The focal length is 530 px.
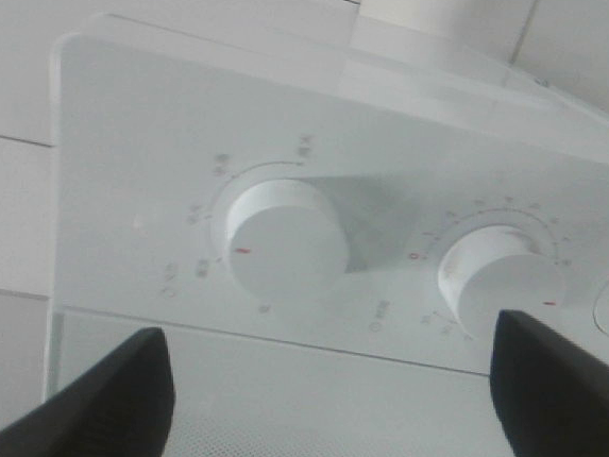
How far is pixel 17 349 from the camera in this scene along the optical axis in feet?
3.093

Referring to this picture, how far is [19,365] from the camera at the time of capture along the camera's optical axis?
926mm

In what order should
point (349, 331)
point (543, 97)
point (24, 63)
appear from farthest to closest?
point (24, 63)
point (543, 97)
point (349, 331)

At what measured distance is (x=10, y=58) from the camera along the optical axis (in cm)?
83.4

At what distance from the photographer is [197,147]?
156 millimetres

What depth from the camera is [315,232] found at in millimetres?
154

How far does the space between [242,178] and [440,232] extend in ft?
0.222

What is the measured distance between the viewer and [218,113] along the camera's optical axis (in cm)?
15.1

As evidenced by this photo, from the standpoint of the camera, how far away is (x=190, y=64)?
14.5 centimetres

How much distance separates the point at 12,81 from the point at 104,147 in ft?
2.717

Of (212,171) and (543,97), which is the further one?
(543,97)

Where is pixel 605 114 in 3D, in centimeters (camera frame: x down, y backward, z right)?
(-6.3, -28.8, 16.4)

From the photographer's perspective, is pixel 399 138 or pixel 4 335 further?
pixel 4 335

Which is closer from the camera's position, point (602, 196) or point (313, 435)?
point (602, 196)

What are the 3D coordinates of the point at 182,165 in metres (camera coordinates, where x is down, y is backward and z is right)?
(-0.019, -0.158, -0.036)

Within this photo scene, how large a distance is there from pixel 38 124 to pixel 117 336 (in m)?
0.808

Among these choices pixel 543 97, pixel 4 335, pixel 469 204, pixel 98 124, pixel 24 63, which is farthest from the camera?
pixel 4 335

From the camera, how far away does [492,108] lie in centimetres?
20.1

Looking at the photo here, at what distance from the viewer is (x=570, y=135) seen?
19.9 cm

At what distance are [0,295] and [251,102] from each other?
1.020m

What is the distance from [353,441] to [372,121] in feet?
0.453

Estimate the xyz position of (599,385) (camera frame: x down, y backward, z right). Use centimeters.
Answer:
(2.5, -8.5, 4.7)

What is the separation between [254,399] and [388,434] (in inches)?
2.35
